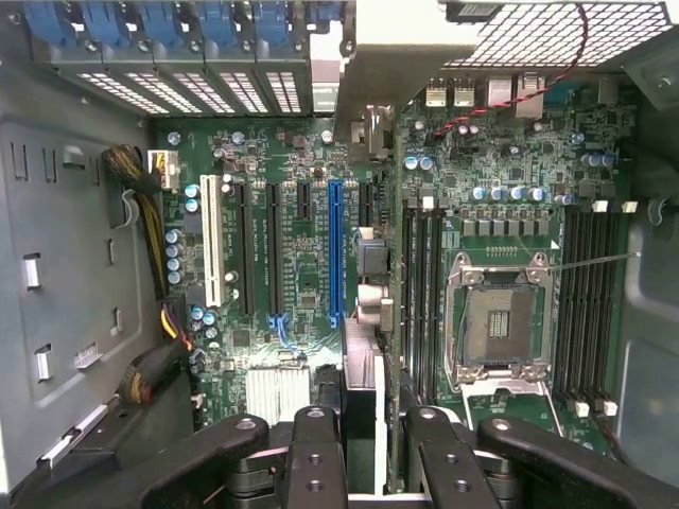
How far away does the motherboard at pixel x=498, y=169 sit from the point where this was shot?
Answer: 28.4cm from the camera.
Camera distance of the gpu at pixel x=362, y=350?
Answer: Around 14.0cm.
Quick one: depth of the empty CPU socket at pixel x=502, y=318?
Answer: Approximately 29.7cm.
camera to pixel x=571, y=135 distance pls
Answer: About 28.2cm from the camera.
Estimate the distance from the camera to pixel x=30, y=311.
Answer: I'd estimate 16.2cm.
Estimate how far from the lens pixel x=497, y=461 is.
Answer: It's about 10.0cm away.
I need to know which is nearer the camera, pixel x=151, y=83 or pixel x=598, y=89.
Answer: Going with pixel x=151, y=83.
